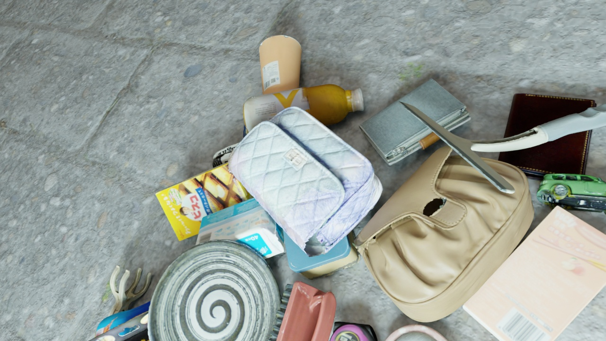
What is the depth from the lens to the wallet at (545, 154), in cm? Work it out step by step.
Edges: (504, 135), (591, 135)
Physical size parallel to the image plane ≈ 11.0 cm
Size in pixels = 591 − 504 = 87 px
Focal length ≈ 430 px
Depth = focal length × physical size ÷ size in pixels = 430 × 11.0 ÷ 87 = 54.4 cm
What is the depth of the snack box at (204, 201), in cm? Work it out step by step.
Edges: (167, 219), (239, 181)
Physical size parallel to the image plane ≈ 12.8 cm
Size in pixels = √((239 − 167)² + (219 − 181)²) = 81 px
Depth = focal length × physical size ÷ size in pixels = 430 × 12.8 ÷ 81 = 68.0 cm
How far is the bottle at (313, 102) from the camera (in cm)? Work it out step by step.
Edges: (243, 112), (363, 101)
Physical size parallel to the image plane ≈ 19.3 cm
Size in pixels = √((363 − 243)² + (112 − 101)²) = 121 px
Depth = focal length × physical size ÷ size in pixels = 430 × 19.3 ÷ 121 = 68.6 cm
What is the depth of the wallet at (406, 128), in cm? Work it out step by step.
Edges: (375, 149), (455, 97)
Physical size parallel to the image plane ≈ 13.8 cm
Size in pixels = √((455 − 375)² + (149 − 97)²) = 95 px
Depth = focal length × physical size ÷ size in pixels = 430 × 13.8 ÷ 95 = 62.5 cm
